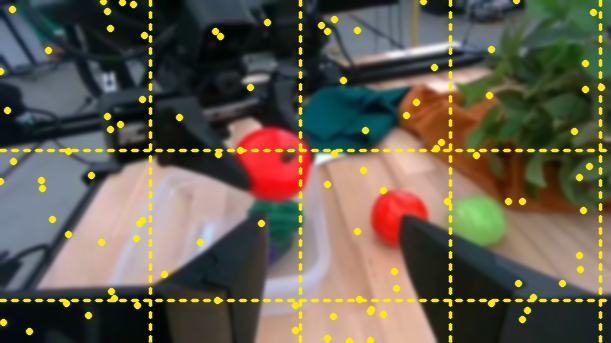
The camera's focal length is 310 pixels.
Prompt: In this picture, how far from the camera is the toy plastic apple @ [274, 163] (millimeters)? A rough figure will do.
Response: Approx. 215 mm

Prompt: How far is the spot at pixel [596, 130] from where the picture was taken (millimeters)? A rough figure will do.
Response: Approx. 244 mm

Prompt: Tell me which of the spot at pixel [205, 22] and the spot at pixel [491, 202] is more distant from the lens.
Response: The spot at pixel [491, 202]

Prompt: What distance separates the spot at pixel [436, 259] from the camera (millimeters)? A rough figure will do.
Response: Approx. 85 mm

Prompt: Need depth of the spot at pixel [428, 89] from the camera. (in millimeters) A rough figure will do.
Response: Approx. 486 mm

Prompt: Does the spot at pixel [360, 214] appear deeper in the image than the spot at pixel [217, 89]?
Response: Yes

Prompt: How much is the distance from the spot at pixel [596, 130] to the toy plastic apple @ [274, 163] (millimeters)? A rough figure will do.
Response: Approx. 256 mm

